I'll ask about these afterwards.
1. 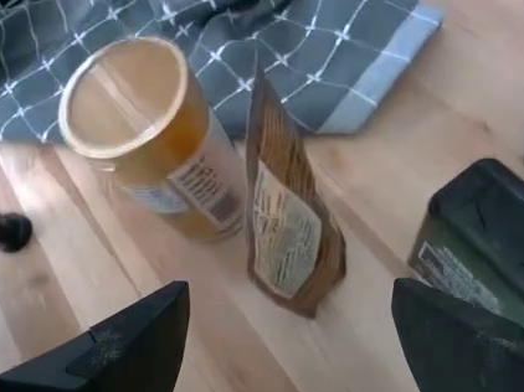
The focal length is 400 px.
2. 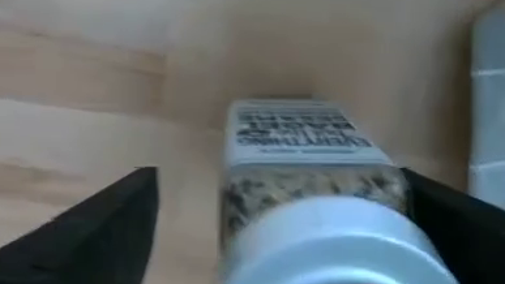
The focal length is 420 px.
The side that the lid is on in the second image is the right.
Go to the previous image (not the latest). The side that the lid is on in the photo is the left.
